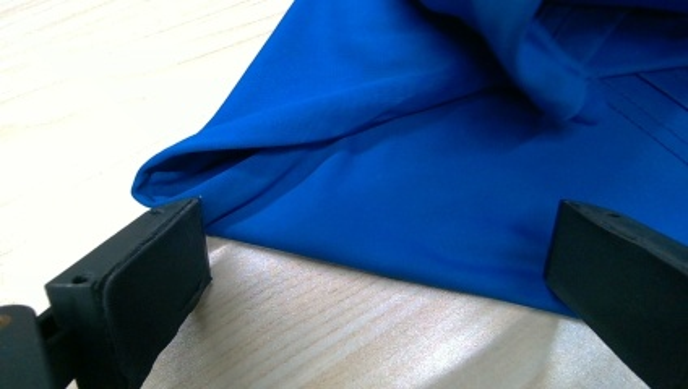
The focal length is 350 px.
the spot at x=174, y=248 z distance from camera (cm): 7.3
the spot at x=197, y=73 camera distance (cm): 13.2
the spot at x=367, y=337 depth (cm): 9.2
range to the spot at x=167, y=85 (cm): 12.9
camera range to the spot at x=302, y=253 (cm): 9.1
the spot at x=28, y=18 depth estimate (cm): 14.5
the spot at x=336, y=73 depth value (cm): 11.2
